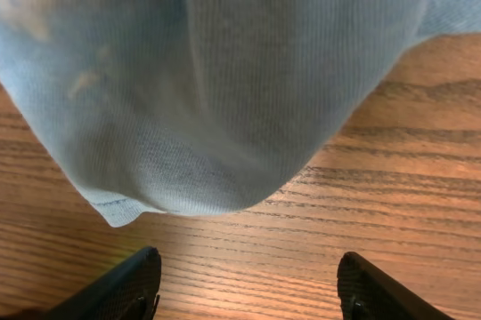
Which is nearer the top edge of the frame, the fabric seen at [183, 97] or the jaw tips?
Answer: The fabric seen at [183, 97]
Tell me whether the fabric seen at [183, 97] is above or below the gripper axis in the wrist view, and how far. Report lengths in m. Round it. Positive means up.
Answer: 0.05
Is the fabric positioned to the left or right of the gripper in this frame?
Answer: left
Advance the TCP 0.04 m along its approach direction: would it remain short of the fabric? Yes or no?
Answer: No
